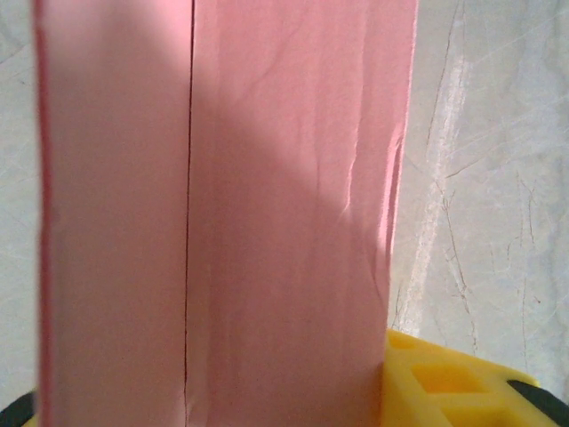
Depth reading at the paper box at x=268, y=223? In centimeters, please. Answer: 6.2 cm
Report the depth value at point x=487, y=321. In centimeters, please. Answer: 16.9 cm
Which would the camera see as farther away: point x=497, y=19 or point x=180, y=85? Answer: Point x=497, y=19
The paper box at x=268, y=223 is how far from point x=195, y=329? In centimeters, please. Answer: 2.3 cm
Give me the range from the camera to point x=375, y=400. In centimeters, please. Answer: 6.7 cm
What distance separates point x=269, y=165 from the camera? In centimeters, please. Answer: 6.1 cm
